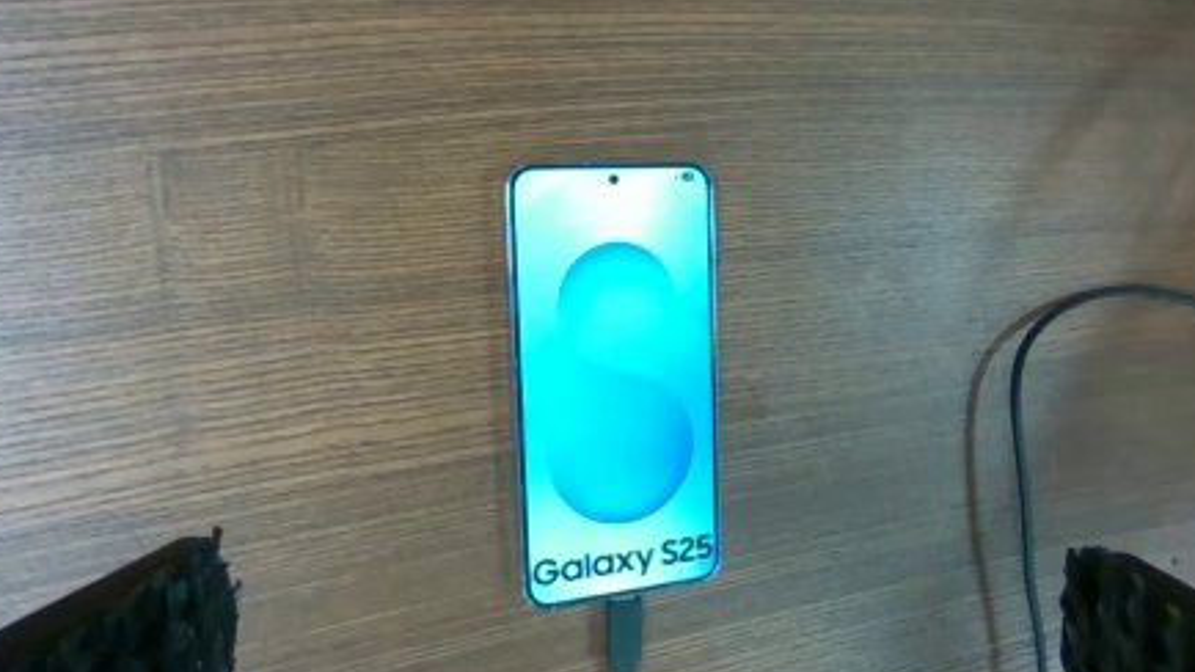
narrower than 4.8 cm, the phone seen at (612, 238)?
nope
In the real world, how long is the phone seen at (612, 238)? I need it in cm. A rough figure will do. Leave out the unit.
14
